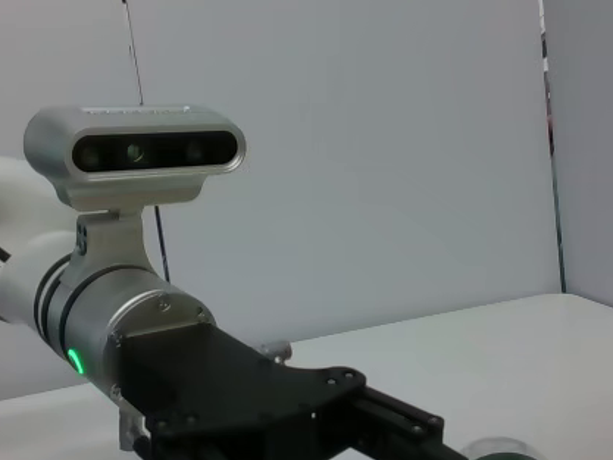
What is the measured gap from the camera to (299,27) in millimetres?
814

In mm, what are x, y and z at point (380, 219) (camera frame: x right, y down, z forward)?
(71, -10, 861)

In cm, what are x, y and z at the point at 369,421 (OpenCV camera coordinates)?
(2.2, 6.6, 31.0)

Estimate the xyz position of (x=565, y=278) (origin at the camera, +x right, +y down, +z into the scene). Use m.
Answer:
(0.264, 0.050, 0.911)

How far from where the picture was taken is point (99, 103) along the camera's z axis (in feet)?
2.575

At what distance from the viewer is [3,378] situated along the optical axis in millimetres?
802

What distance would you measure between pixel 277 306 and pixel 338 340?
0.067 metres

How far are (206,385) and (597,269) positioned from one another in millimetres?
622

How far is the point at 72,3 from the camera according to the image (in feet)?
2.511

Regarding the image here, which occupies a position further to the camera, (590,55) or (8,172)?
(590,55)

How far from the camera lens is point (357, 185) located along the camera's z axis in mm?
851

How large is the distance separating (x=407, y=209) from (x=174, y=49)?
0.882 ft

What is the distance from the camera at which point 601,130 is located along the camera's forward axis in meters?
0.805

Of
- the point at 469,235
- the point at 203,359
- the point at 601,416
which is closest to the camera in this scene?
the point at 203,359

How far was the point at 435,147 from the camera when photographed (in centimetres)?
86.3

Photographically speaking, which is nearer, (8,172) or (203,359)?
(203,359)

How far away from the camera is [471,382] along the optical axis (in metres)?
0.684

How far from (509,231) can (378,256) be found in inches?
5.45

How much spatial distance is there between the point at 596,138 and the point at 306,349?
328 millimetres

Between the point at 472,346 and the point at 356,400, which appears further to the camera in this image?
the point at 472,346

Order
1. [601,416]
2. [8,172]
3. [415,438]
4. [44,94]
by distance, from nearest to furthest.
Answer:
[415,438] → [8,172] → [601,416] → [44,94]

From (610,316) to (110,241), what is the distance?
54.8 cm

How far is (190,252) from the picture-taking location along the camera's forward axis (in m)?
0.824
